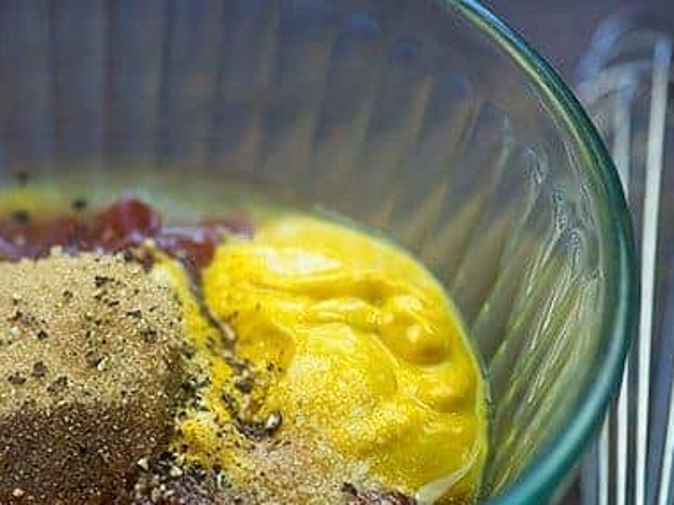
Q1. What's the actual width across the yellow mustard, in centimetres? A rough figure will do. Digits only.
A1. 6

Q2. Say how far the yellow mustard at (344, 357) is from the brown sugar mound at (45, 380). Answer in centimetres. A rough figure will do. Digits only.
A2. 6

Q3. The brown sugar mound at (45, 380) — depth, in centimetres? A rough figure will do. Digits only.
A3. 41

